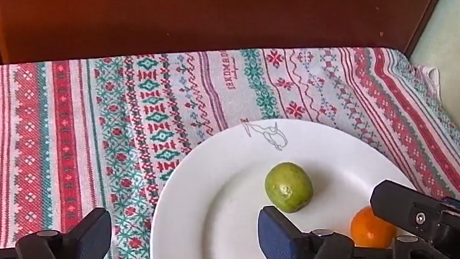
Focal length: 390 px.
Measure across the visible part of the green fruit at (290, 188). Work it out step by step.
True size ≈ 3.2 cm
Edge pixels: (271, 169), (306, 204)
Size in pixels = √((306 − 271)² + (204 − 169)²) = 49 px
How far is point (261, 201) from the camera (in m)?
0.25
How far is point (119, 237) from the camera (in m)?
0.22
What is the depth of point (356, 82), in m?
0.36
